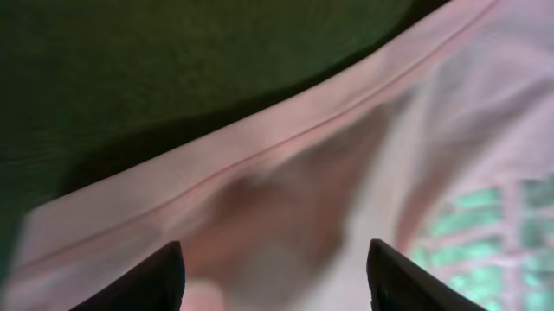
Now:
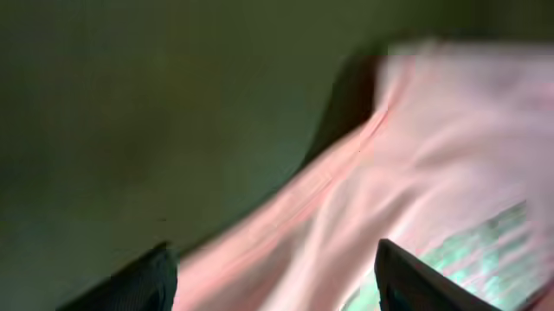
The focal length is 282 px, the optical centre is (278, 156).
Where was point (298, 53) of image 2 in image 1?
out of view
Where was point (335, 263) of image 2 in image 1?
[433, 154]
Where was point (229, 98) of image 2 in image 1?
out of view
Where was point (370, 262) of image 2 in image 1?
[477, 163]
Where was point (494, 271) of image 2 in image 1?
out of view
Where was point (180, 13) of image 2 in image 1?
out of view
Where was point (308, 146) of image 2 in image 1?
out of view
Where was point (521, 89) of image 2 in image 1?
out of view
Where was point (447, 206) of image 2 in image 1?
out of view
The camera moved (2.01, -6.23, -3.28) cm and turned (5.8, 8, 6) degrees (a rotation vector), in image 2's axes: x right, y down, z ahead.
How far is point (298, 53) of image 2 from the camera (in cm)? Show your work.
Same point in image 1: out of view, so can't triangulate
Depth by eye ≈ 17.3 cm
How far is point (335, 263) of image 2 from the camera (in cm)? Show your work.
Same point in image 1: (433, 154)
Lens distortion: small
With the camera's turn undone = (433, 154) rotated by (-5.8, -8, -6) degrees = (386, 169)
Parallax in y = 169 - 263 = -94 px
Pixels from centre = 169 - 156 = 13 px
Depth = (focal length * move down - pixels from centre * move ahead) / parallax = (282 * (-6.23) - 13 * (-3.28)) / (-94) = (-1756.86 - (-42.64)) / (-94) = -1714.22 / (-94) = 18.2 cm
